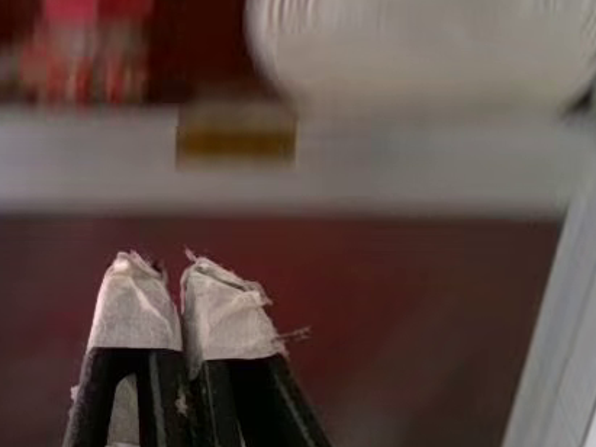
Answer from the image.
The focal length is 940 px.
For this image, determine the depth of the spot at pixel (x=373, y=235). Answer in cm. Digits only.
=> 81.0
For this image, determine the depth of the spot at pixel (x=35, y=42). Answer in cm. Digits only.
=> 77.4
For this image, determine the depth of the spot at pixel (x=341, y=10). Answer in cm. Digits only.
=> 77.0
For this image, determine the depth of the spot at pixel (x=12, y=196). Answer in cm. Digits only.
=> 73.5
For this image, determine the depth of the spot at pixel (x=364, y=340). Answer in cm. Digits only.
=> 85.3
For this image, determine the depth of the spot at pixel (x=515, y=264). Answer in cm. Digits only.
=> 84.3
